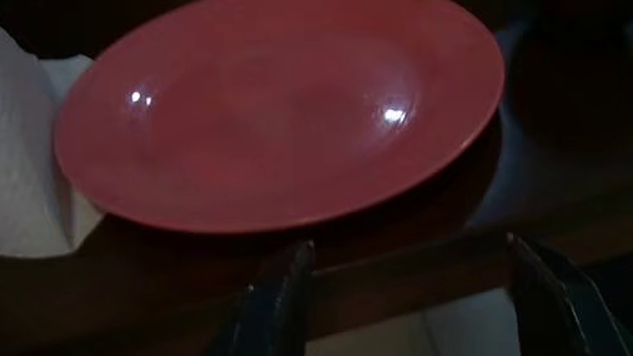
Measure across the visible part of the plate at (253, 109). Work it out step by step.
Real span ≈ 19.7 cm
Opposite edges: (57, 152), (501, 57)
Span in the image = sqrt((501 - 57)^2 + (152 - 57)^2) = 454 px
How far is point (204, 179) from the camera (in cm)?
22.0
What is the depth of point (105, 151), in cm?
21.8
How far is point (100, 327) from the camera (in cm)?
17.8
